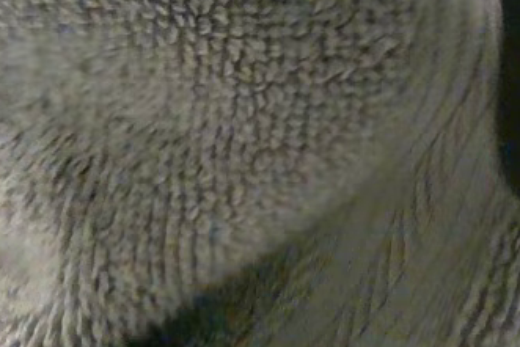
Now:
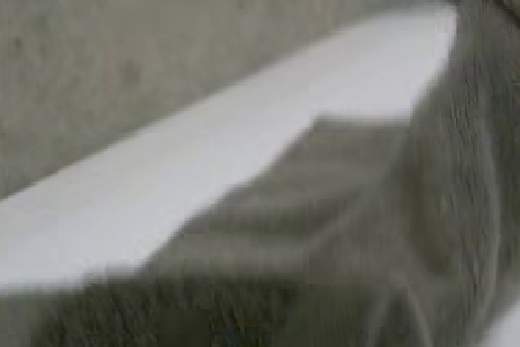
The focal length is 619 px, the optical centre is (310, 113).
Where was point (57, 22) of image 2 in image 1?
out of view
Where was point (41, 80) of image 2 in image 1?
out of view
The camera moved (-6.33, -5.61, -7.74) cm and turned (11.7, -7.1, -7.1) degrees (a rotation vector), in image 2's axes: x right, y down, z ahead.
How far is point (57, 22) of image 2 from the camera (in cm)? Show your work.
Same point in image 1: out of view, so can't triangulate
Depth by eye ≈ 71.0 cm
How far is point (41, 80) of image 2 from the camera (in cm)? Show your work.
Same point in image 1: out of view, so can't triangulate
Depth by eye ≈ 70.2 cm
